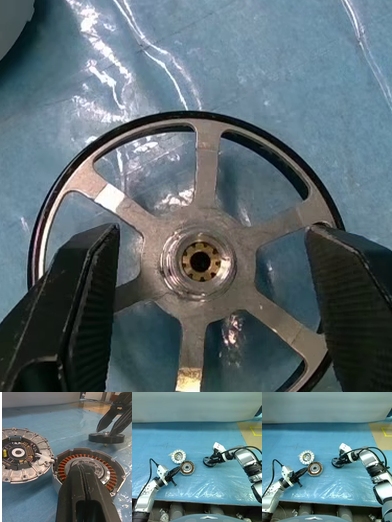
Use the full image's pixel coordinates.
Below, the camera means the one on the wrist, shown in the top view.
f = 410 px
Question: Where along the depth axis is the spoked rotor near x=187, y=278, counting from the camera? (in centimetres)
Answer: 10.1 centimetres.

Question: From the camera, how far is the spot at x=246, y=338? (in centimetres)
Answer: 12.6 centimetres.

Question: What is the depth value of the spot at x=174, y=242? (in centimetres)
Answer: 10.3 centimetres.

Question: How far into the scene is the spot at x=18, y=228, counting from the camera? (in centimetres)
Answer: 14.1 centimetres.

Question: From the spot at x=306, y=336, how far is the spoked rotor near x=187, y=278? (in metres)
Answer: 0.033 metres.

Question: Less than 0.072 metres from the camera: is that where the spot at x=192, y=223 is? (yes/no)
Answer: No.

